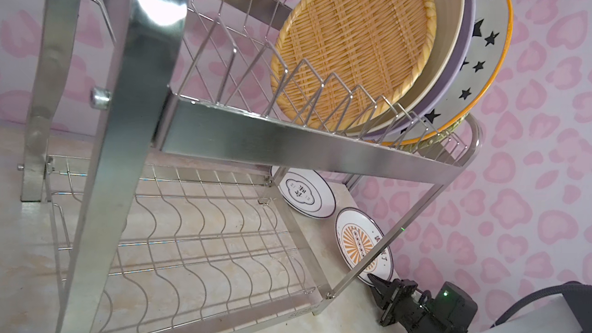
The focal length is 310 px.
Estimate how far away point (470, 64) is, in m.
0.330
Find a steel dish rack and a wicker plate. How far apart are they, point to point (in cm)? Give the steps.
Steel dish rack: at (189, 265), depth ≈ 49.0 cm
Wicker plate: at (360, 26), depth ≈ 32.3 cm
Gap across the image ≈ 36.5 cm
Depth gap = 49.0 - 32.3 = 16.7 cm
Straight-line distance = √(gap across the image² + depth gap²) = √(36.5² + 16.7²) = 40.1 cm
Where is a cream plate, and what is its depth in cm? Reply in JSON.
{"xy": [357, 230], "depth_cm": 85.0}
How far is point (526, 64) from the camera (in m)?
0.712
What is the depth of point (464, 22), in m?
0.279
